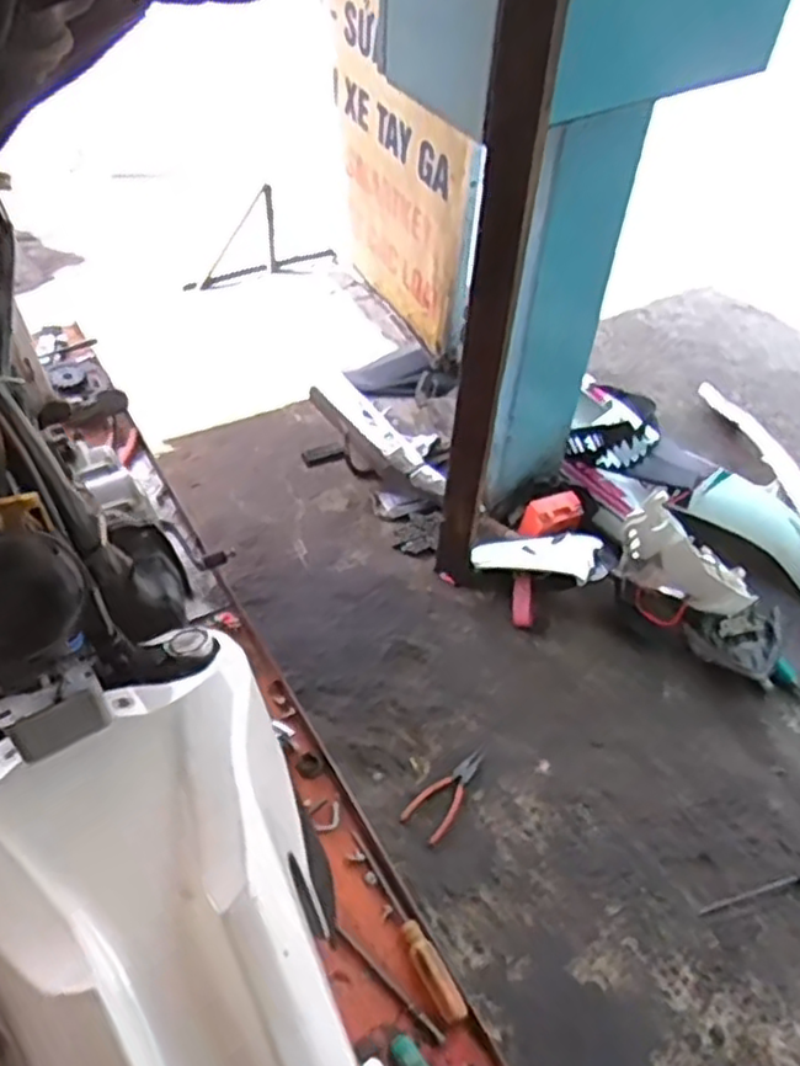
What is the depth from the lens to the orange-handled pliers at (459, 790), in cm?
152.8
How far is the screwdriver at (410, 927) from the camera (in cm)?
96.9
